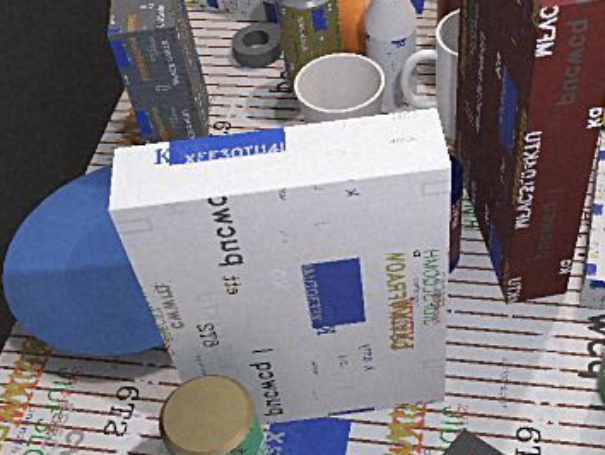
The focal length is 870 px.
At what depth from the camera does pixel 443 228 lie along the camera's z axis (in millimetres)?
549

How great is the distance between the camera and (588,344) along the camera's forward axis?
73.0 cm

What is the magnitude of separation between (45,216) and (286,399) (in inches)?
13.33

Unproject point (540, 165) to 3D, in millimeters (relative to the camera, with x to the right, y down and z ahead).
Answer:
(176, -46, 642)

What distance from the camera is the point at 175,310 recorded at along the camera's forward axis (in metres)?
0.592

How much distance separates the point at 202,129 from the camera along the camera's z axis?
911mm

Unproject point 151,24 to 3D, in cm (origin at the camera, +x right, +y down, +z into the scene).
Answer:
(-13.8, -18.4, 82.4)

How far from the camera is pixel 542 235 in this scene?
702mm

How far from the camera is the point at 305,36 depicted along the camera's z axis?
917 mm

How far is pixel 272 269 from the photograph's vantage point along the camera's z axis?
0.567 m

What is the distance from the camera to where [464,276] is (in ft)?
2.604
